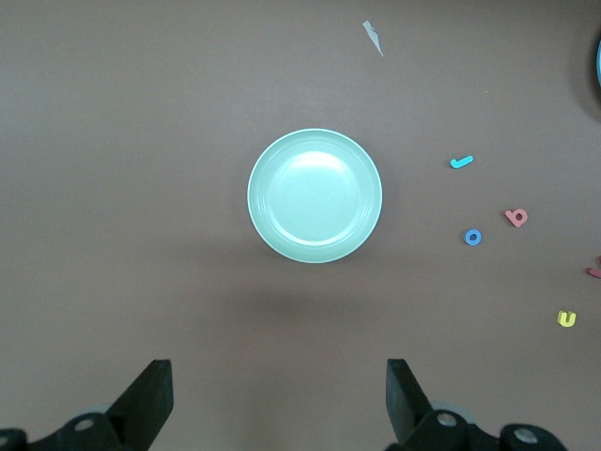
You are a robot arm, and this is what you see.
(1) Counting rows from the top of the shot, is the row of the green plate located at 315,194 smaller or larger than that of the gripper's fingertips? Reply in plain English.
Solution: The row number is smaller for the green plate located at 315,194.
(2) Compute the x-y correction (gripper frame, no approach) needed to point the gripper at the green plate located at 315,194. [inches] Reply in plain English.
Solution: The alignment correction needed for the green plate located at 315,194 in the gripper's own frame is 1.1 in to the right and 3.2 in up.
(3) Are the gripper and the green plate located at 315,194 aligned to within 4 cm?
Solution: no
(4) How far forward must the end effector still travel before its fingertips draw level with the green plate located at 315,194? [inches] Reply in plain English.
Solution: The axial distance from the jaws to the green plate located at 315,194 is 15.7 in.
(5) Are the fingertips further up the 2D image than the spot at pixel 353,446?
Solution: Yes.
